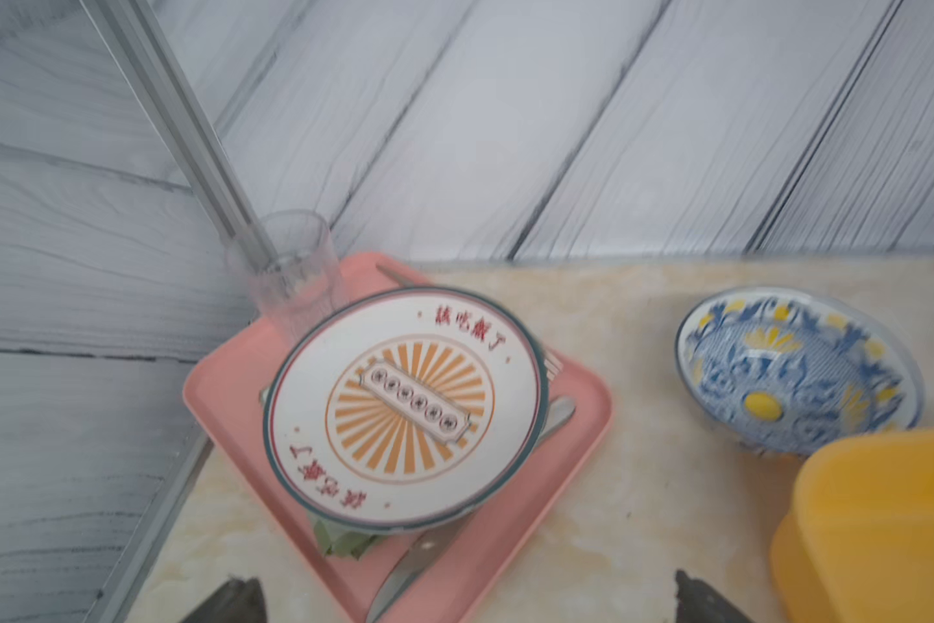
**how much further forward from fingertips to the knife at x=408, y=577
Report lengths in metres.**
0.101 metres

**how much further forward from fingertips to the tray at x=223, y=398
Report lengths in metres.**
0.234 metres

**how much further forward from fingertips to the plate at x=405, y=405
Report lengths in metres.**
0.188 metres

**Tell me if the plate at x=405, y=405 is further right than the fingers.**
no

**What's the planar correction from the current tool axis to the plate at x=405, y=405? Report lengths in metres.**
left by 0.028 metres, then down by 0.088 metres

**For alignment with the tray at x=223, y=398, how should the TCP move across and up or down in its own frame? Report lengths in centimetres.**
left by 18.0 centimetres, then down by 11.3 centimetres

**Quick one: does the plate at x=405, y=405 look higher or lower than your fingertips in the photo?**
higher

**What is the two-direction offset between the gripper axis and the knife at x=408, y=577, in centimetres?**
left by 2.0 centimetres, then down by 13.6 centimetres

